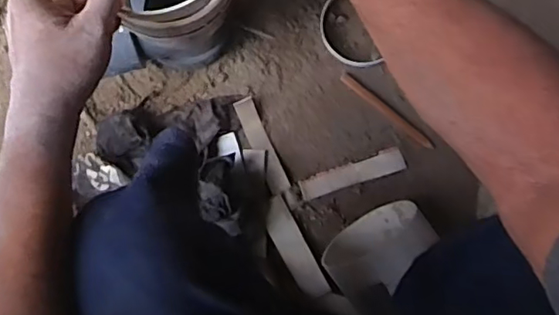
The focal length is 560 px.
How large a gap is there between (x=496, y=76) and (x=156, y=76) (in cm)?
54.6

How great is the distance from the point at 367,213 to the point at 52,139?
0.51 m

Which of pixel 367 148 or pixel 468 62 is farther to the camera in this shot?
pixel 367 148

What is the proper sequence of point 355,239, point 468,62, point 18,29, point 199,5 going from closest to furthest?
point 468,62
point 18,29
point 199,5
point 355,239

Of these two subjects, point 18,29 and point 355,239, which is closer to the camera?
point 18,29

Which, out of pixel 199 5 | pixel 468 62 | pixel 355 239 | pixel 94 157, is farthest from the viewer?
pixel 355 239

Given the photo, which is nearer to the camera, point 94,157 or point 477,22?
point 477,22

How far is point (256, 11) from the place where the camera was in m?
0.78

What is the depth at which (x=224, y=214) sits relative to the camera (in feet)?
2.26

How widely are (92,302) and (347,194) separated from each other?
0.50 m

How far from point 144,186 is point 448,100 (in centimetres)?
20.5

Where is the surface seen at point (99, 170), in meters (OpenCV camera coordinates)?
(-0.224, 0.016, 0.689)

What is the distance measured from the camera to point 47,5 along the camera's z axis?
380 millimetres

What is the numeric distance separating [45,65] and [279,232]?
1.510 feet

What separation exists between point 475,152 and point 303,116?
0.46 meters

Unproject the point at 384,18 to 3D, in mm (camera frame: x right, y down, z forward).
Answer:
(67, -89, 357)

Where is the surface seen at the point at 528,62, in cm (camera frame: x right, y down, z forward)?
(13.7, -5.2, 31.5)

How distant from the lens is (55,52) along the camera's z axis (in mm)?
374

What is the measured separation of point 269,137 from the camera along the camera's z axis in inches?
31.05

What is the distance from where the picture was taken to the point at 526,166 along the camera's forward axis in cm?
32.3

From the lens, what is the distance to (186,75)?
778 mm

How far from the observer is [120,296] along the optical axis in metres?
0.34

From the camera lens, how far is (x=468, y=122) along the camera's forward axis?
34.2cm
